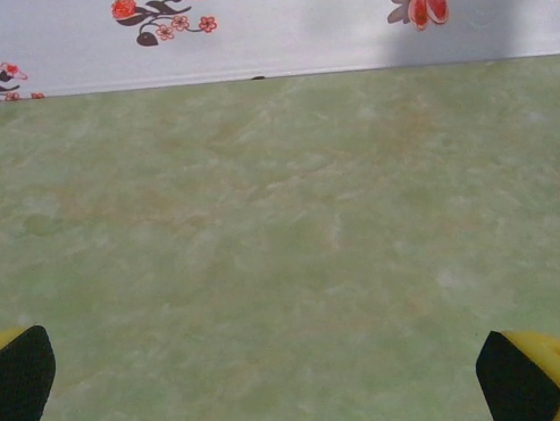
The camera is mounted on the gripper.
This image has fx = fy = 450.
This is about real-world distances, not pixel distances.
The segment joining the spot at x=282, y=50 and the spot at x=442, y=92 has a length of 198 millimeters.
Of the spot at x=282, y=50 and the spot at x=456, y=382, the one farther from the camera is the spot at x=282, y=50.
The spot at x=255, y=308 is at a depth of 358 millimeters.
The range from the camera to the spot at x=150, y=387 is 320 millimeters.
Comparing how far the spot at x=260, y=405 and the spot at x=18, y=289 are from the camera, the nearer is the spot at x=260, y=405.
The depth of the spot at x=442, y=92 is 529 millimeters.
